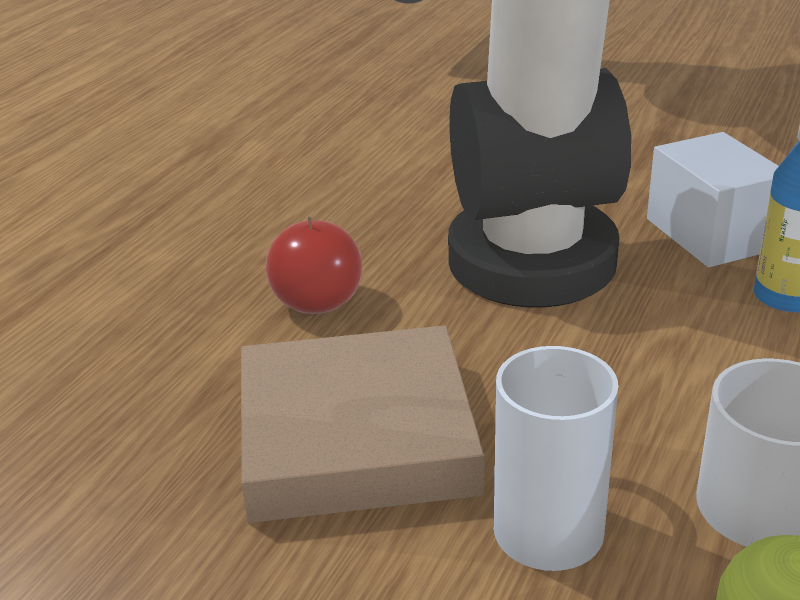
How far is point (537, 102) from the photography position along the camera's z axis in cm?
78.7

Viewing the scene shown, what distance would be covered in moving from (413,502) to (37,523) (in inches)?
9.42

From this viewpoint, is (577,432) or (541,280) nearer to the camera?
(577,432)

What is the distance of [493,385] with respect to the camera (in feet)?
2.564

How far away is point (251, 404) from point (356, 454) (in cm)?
9.0

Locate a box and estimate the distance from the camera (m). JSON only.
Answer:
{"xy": [711, 196], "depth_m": 0.878}

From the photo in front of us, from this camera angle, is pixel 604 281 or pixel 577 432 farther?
pixel 604 281

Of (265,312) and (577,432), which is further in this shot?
(265,312)

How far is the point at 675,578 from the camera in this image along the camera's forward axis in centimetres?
62.2

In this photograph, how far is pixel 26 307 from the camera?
893 millimetres

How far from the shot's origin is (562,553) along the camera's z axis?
0.623 metres

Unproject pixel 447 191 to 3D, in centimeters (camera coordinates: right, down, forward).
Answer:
(4.6, -10.6, 104.2)

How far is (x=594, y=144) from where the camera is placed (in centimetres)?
81.2

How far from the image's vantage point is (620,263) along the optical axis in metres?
0.918

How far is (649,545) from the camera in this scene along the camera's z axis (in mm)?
645

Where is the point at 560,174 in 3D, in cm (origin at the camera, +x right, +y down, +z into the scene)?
(12.3, -9.6, 81.6)

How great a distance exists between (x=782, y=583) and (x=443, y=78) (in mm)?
874

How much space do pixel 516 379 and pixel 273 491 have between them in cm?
16.7
